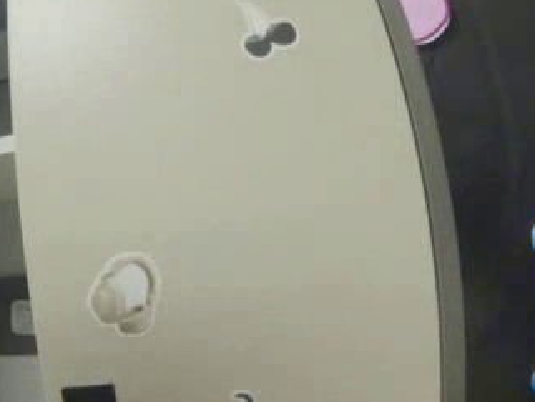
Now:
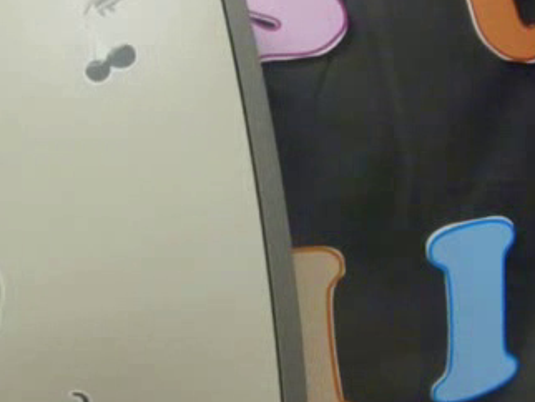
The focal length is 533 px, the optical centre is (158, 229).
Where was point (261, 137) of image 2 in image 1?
[423, 119]
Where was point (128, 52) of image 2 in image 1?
[287, 29]
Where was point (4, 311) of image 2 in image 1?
[157, 307]
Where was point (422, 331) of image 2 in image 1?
[526, 320]
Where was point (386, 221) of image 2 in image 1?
[498, 209]
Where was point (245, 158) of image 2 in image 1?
[407, 144]
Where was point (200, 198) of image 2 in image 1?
[365, 184]
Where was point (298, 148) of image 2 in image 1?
hidden
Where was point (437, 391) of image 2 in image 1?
out of view
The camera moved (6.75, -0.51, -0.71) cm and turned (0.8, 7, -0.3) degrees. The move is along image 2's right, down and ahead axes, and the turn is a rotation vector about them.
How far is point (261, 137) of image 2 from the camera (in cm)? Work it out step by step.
Match in image 1: (423, 119)
Lens distortion: too large to triangulate
Estimated depth ~ 35.0 cm
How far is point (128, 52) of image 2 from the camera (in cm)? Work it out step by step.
Match in image 1: (287, 29)
Lens distortion: too large to triangulate
Estimated depth ~ 36.0 cm
